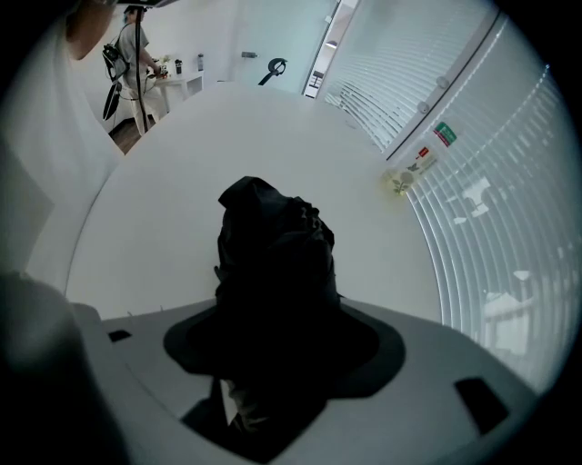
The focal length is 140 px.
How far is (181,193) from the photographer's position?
0.147 m

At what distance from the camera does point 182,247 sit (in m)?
0.120

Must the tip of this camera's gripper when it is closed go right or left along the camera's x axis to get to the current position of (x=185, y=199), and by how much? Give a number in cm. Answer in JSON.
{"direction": "left", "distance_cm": 12.4}

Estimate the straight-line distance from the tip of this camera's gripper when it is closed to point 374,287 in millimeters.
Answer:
128

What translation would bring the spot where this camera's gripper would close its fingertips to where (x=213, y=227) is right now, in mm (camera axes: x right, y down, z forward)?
(-78, -58, 32)

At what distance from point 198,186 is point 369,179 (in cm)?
32.3

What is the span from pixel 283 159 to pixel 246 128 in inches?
5.26

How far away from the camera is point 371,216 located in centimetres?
21.6

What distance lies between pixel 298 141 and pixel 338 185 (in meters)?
0.141

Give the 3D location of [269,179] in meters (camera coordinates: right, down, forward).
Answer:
(-0.031, -0.076, 0.190)

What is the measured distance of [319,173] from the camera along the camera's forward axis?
0.227 meters

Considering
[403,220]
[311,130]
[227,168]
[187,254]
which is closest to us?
[187,254]

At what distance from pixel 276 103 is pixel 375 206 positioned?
1.553ft

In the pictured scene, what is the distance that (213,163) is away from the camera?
0.592 ft

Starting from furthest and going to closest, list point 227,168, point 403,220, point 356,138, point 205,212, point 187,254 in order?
point 356,138 → point 403,220 → point 227,168 → point 205,212 → point 187,254

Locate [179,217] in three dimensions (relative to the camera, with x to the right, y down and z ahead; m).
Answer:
(-0.129, -0.016, 0.133)

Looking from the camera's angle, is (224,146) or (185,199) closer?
(185,199)

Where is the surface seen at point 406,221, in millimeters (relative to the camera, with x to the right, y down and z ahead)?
(248, -22, 243)

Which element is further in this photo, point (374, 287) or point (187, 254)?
point (374, 287)

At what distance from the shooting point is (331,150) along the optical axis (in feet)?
0.934

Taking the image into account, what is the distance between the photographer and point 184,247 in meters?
0.121

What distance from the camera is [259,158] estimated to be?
0.208 metres

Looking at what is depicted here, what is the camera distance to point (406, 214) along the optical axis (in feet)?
0.831

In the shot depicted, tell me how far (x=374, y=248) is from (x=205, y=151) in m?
0.313

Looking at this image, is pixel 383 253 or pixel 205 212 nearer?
pixel 205 212

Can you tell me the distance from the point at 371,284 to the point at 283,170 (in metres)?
0.209
